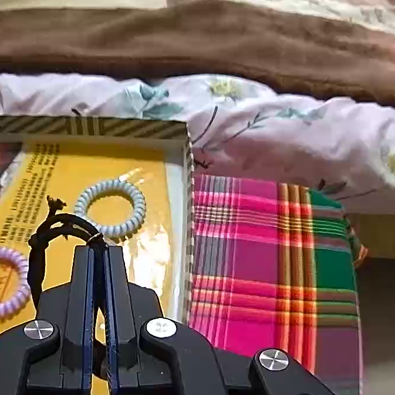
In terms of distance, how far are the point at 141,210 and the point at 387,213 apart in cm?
42.1

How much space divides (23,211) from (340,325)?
0.252 m

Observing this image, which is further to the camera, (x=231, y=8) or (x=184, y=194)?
(x=231, y=8)

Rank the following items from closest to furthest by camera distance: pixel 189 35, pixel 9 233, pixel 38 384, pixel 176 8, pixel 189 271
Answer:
1. pixel 38 384
2. pixel 189 271
3. pixel 9 233
4. pixel 189 35
5. pixel 176 8

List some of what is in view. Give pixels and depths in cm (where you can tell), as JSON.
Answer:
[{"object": "plaid cloth", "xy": [268, 261], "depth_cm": 26.0}, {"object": "black cord bracelet", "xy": [47, 243]}]

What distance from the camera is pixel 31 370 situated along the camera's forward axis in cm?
6.4

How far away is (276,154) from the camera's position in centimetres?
45.0

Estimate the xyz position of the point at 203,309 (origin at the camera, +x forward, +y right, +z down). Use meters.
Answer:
(0.231, 0.007, 0.073)

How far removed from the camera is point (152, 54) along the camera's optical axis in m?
0.518

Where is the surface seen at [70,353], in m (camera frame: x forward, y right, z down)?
(0.071, -0.026, 0.035)

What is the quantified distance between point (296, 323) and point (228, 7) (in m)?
0.657

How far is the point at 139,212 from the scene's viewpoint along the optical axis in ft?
0.861

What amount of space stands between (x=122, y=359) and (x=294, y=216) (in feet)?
0.783

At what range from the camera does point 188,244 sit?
23.2 cm

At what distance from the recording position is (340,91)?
528 millimetres

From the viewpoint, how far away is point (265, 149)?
0.448 meters

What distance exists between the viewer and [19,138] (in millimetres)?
300

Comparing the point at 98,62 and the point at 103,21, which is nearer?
the point at 98,62
